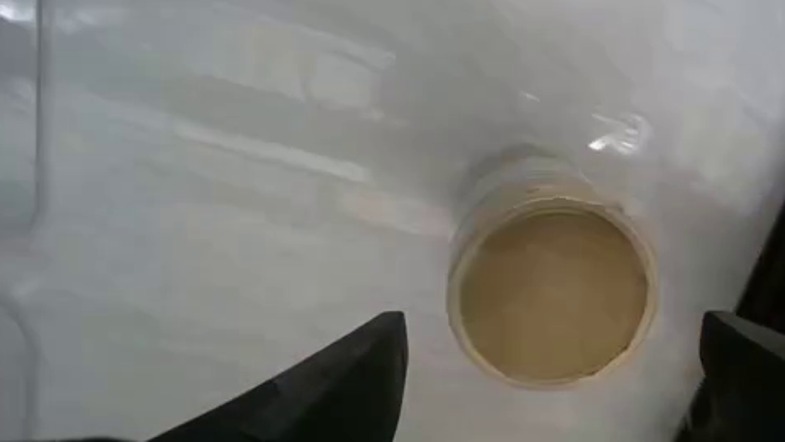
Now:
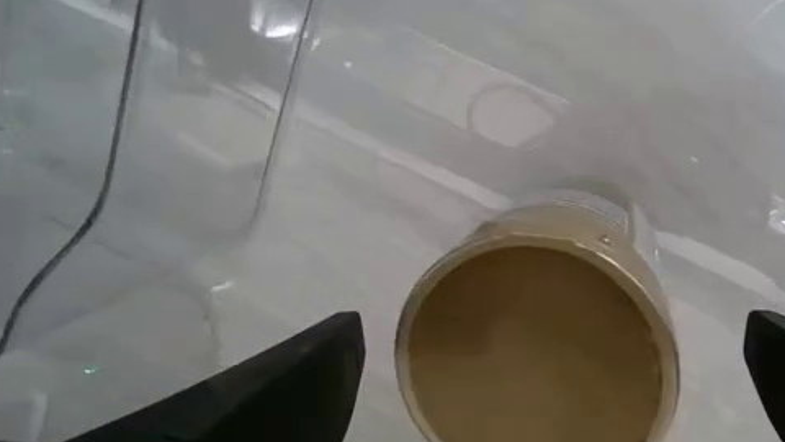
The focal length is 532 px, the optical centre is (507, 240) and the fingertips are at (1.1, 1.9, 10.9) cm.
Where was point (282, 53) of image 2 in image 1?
[26, 37]
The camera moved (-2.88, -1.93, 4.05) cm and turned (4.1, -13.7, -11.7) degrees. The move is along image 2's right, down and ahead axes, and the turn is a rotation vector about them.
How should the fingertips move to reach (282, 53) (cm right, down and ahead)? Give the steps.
Same point in image 1: (26, 37)
Lens distortion: small, but the parallax is too slight for a reliable depth
Depth ≈ 21.8 cm
Right of the camera ≈ -9.3 cm
Down from the camera ≈ -7.8 cm
Offset = (right, down, depth) − fingertips = (-9.3, -7.8, 21.8) − (1.1, 1.9, 10.9) = (-10.4, -9.7, 10.9) cm
If I closed now, would that point be between the fingertips? no
